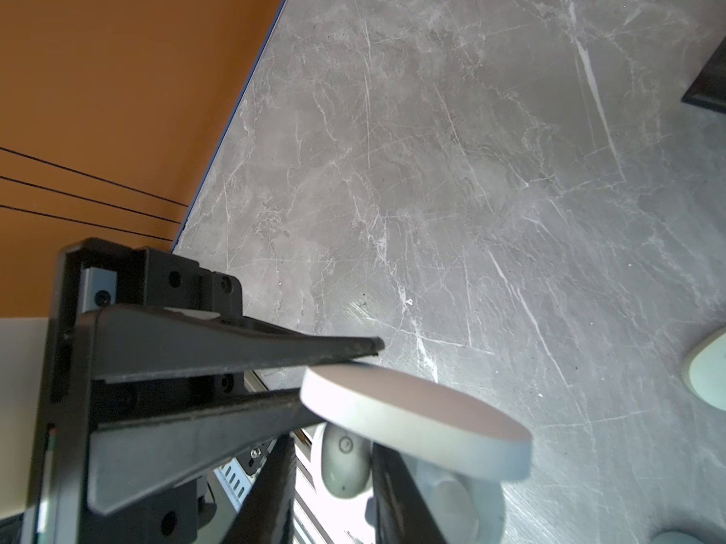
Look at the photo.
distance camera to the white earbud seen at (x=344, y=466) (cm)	10.4
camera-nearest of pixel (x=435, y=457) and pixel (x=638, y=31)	pixel (x=435, y=457)
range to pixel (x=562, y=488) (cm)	29.2
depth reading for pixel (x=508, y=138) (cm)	33.4
